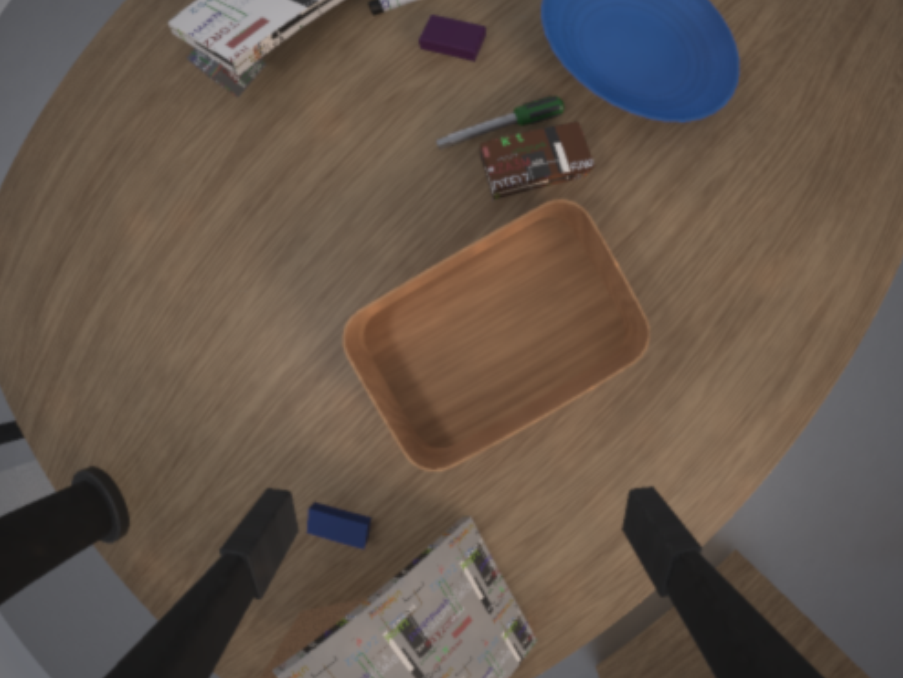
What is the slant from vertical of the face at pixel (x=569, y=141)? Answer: ~90 degrees.
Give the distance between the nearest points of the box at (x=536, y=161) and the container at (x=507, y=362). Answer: ~2 centimeters.
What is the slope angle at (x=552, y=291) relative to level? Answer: ~0 degrees.
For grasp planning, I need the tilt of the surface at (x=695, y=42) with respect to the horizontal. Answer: ~31 degrees.
